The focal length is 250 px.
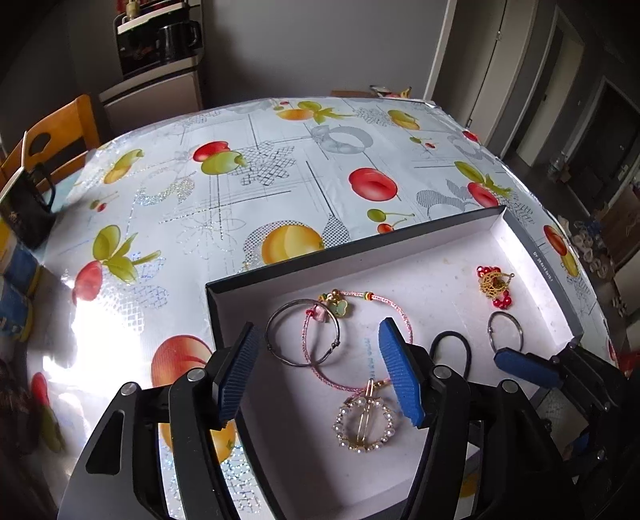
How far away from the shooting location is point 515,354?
0.124 meters

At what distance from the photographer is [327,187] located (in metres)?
0.252

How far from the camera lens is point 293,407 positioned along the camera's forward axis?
138mm

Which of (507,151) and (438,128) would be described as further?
(507,151)

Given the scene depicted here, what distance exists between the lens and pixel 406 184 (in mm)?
268

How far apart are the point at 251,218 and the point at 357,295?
0.120 metres

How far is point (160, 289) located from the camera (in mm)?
176

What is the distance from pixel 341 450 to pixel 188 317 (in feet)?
0.475

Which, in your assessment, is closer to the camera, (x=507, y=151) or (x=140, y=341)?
(x=140, y=341)

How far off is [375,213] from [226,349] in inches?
7.51

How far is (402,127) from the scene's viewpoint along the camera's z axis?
36.1 cm

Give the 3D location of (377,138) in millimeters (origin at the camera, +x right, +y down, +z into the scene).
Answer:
(85, -187, 324)

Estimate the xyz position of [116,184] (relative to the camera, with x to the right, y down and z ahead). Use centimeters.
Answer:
(-29.2, -11.5, 24.7)

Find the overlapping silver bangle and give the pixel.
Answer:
(280, 336)

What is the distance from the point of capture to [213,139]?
30.1 cm

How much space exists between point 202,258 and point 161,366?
97 mm

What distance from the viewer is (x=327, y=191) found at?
0.249 meters

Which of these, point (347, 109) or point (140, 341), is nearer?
point (140, 341)
